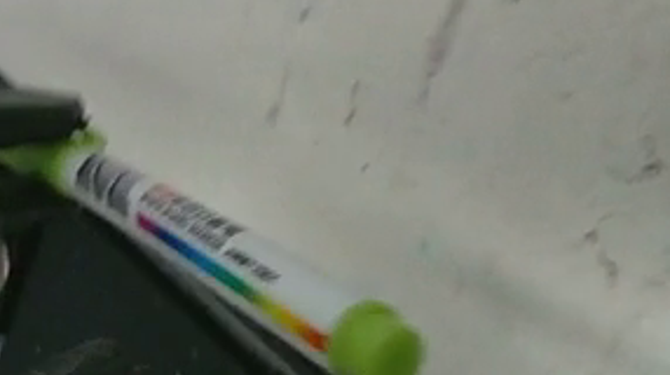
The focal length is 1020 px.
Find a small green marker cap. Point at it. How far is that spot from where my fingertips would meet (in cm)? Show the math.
Where the fingertips would meet: at (431, 362), depth ~ 14.9 cm
Small green marker cap: at (373, 343), depth ~ 12.2 cm
Forward = object depth - fingertip depth = 12.2 - 14.9 = -2.7 cm
Right of the fingertips ~ -0.6 cm
Down from the fingertips ~ -0.6 cm
Distance = sqrt(forward**2 + right**2 + down**2) = sqrt((-2.7)**2 + (-0.6)**2 + (-0.6)**2) = 2.8 cm
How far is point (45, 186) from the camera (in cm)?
19.7
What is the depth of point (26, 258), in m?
0.45
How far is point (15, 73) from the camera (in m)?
0.46
